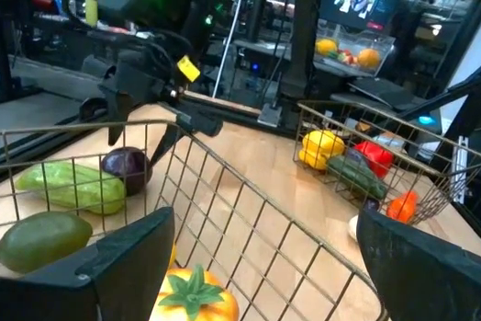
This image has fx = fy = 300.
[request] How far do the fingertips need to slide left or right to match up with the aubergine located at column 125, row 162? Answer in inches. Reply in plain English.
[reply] With respect to the gripper tips, the lateral displacement of the aubergine located at column 125, row 162 is 6.1 in left.
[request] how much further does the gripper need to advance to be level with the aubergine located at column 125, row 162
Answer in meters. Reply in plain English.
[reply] The approach depth from the fingertips to the aubergine located at column 125, row 162 is about 0.277 m.
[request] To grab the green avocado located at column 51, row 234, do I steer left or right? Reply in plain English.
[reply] To center on the green avocado located at column 51, row 234, the arm must translate left.
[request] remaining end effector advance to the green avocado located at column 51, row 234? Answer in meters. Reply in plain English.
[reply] Looking down the gripper's axis, the fingertips are behind the green avocado located at column 51, row 234 by 0.134 m.
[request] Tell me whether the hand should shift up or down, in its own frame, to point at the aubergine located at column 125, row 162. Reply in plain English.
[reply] In the tool frame, the vertical direction toward the aubergine located at column 125, row 162 is down.
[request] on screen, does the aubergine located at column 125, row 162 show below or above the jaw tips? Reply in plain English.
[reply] In the frame, the aubergine located at column 125, row 162 is above the jaw tips.
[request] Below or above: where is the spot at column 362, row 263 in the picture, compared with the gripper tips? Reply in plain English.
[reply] The spot at column 362, row 263 appears below the gripper tips in the picture.
